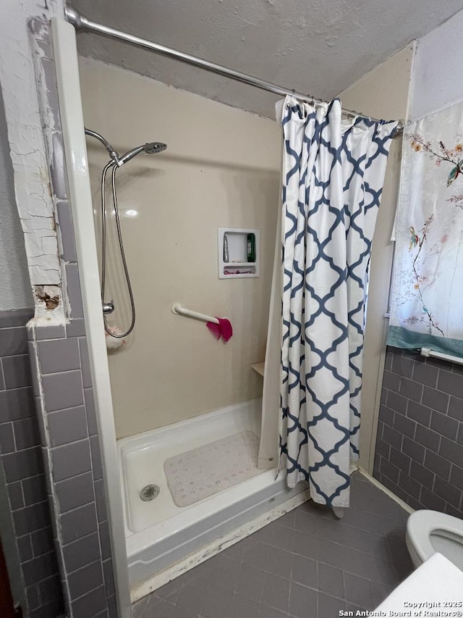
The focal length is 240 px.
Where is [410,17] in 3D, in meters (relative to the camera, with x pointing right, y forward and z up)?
(0.71, 0.95, 1.16)

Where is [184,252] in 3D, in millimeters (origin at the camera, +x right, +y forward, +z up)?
(-291, 1478, 352)

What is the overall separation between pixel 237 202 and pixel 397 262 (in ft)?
3.27

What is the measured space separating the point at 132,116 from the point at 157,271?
81 centimetres

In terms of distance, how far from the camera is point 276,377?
3.87 feet

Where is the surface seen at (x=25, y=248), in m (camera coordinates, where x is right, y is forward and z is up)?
(-0.53, 0.61, 0.15)

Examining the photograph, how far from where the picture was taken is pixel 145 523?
108 cm

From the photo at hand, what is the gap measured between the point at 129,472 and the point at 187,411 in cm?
47

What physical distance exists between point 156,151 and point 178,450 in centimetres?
167

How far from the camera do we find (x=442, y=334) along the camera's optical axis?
1.01m

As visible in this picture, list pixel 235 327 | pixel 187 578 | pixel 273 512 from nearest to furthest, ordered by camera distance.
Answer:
1. pixel 187 578
2. pixel 273 512
3. pixel 235 327

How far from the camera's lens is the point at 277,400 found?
47.5 inches

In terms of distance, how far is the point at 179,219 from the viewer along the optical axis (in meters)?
1.43

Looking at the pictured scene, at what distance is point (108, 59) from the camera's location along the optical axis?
1.14m

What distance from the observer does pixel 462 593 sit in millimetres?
455

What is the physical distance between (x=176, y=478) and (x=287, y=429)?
0.70 meters

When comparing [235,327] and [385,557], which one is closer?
[385,557]

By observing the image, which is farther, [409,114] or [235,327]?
[235,327]

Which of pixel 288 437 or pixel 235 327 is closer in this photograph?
pixel 288 437

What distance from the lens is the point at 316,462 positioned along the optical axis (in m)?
1.07

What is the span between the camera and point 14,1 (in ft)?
1.67

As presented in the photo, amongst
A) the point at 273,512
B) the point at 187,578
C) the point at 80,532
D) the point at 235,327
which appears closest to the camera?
the point at 80,532

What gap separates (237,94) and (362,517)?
2364 millimetres
